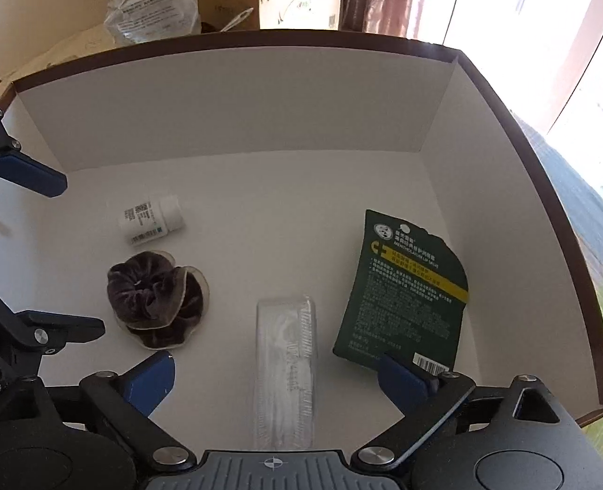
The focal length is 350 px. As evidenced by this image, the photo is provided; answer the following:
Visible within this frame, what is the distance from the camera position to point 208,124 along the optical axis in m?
0.26

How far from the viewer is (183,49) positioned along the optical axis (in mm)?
199

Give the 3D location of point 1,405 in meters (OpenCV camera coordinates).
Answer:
(-0.074, 0.038, 0.055)

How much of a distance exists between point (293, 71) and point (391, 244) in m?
0.14

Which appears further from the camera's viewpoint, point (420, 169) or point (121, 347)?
point (420, 169)

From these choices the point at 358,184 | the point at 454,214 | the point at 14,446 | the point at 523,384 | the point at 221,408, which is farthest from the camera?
the point at 358,184

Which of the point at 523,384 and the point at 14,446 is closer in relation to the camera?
the point at 14,446

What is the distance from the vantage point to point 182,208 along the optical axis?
0.26m

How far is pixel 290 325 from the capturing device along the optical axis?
17.7cm

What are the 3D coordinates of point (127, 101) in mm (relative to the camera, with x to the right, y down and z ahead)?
(-128, -111, 226)

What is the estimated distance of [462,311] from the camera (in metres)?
0.23

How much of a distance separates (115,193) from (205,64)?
0.13 m

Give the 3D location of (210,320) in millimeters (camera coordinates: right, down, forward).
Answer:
(-59, 49, 219)

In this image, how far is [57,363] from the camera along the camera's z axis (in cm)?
19.2

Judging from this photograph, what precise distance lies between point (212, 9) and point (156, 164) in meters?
0.83

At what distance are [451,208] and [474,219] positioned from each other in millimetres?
36

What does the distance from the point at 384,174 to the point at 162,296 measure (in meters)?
0.20

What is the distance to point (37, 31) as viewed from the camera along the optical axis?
34.55 inches

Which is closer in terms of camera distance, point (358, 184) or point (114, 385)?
point (114, 385)

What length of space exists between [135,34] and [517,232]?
95.5 centimetres

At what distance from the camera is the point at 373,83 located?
241 mm

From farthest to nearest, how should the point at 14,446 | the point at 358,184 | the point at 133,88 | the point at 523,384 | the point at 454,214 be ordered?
the point at 358,184
the point at 454,214
the point at 133,88
the point at 523,384
the point at 14,446

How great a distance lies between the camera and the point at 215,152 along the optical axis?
0.950 feet
